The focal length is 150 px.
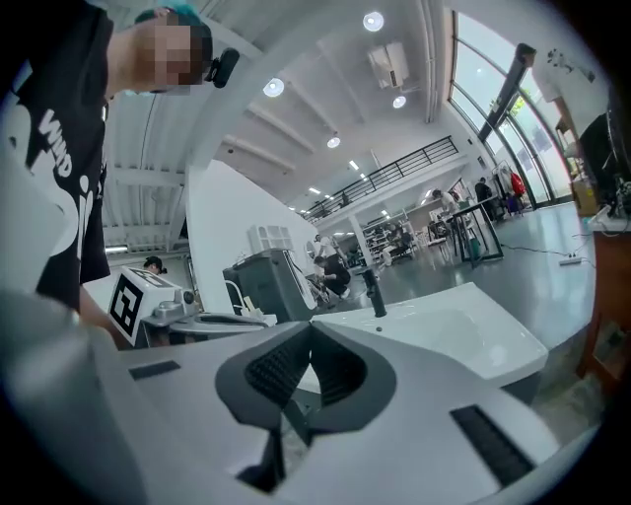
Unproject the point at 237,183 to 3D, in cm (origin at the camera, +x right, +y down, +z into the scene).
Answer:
(-167.7, -142.2, 285.5)

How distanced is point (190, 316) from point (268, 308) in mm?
1378

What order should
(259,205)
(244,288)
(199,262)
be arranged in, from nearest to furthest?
(199,262) < (244,288) < (259,205)

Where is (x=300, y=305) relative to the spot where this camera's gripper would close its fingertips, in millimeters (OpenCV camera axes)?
(-153, 553, 1458)

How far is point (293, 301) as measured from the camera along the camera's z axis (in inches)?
58.97

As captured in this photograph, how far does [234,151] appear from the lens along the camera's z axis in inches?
186.34

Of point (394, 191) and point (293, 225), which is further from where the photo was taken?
point (394, 191)

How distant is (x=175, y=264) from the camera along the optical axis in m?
3.467

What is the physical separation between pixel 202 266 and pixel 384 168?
655.4cm

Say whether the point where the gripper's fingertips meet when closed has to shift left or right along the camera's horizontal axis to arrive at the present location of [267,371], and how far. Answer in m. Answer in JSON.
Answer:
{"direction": "left", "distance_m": 0.018}

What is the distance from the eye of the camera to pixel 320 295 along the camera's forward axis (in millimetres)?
2621

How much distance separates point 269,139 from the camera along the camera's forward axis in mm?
5002

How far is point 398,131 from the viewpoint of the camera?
4550 millimetres

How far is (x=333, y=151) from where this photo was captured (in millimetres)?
5884

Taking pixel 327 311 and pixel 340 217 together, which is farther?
pixel 340 217

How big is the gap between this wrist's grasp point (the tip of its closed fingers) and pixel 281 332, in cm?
2.3

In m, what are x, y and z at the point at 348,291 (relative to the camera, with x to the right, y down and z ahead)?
(0.646, 0.800, 2.762)

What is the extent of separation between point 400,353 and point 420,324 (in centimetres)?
40.8

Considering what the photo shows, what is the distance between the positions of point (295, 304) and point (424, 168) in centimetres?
619.2

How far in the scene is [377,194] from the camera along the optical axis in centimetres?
540.9

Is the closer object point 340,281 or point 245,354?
point 245,354

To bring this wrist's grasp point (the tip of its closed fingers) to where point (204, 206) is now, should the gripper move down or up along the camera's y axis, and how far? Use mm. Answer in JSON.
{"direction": "up", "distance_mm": 566}

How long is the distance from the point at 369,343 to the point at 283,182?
8.136 metres

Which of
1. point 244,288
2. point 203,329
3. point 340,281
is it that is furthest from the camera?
point 340,281

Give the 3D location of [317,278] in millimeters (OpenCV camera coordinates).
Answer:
(60, 563, 2867)

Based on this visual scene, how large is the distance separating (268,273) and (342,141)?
6634mm

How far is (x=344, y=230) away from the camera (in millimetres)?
6551
